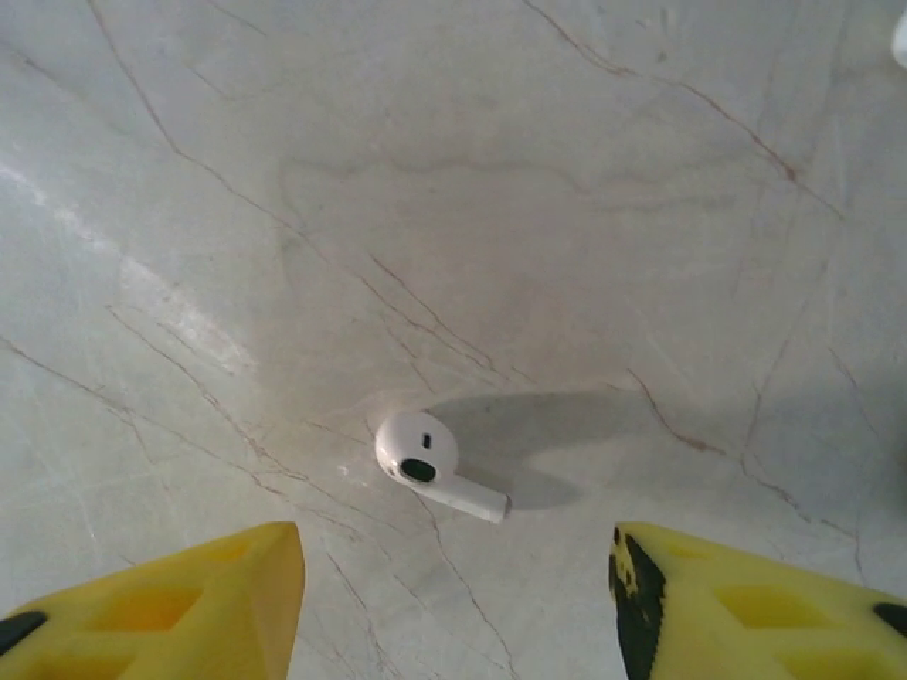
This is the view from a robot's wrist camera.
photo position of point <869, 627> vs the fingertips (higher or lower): lower
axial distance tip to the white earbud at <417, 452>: 2 centimeters
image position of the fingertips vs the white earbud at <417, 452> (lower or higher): lower
